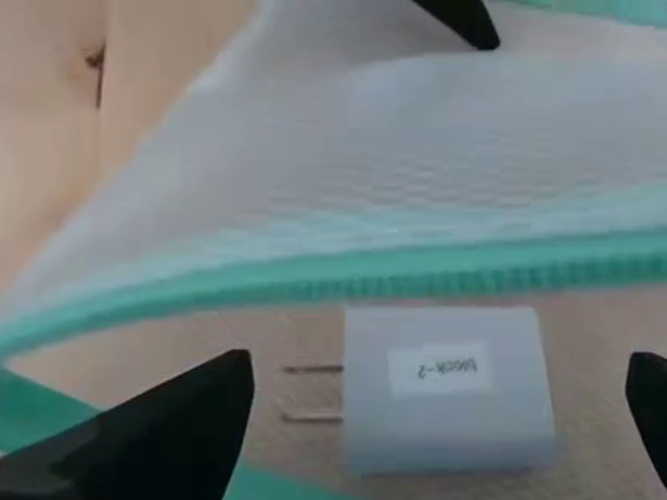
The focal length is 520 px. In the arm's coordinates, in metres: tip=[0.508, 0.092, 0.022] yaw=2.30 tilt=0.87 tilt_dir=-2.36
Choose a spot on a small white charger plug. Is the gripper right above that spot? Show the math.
Small white charger plug: pixel (443, 390)
Where the gripper would land: (443, 413)
Offset right in the image ≈ 0.000 m
Offset up in the image ≈ 0.006 m
Image right, in the arm's axes = (cos(yaw), sin(yaw)) = (cos(2.30), sin(2.30)) = (-0.666, 0.746)
Image up, in the arm's axes = (-sin(yaw), cos(yaw)) = (-0.746, -0.666)
Move = offset right · image right + offset up · image up = 0.000 · (-0.666, 0.746) + 0.006 · (-0.746, -0.666) = (-0.004, -0.004) m
Target = tip + move = (0.508, 0.092) + (-0.004, -0.004) = (0.504, 0.088) m
Distance to move = √((-0.004)² + (-0.004)²) = 0.006 m
Lined up (within 0.02 m)? 0.006 < 0.02, so yes
